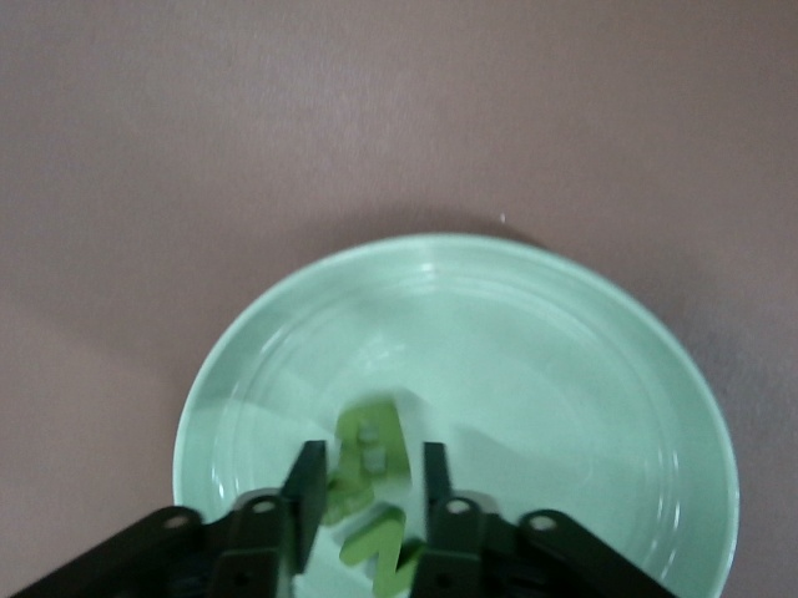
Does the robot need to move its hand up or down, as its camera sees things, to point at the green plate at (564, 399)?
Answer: up
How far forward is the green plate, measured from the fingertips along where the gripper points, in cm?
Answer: roughly 1.7 cm
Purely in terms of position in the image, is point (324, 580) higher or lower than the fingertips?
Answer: lower
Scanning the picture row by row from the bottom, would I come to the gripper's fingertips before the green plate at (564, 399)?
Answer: yes
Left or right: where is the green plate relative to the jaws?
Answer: right
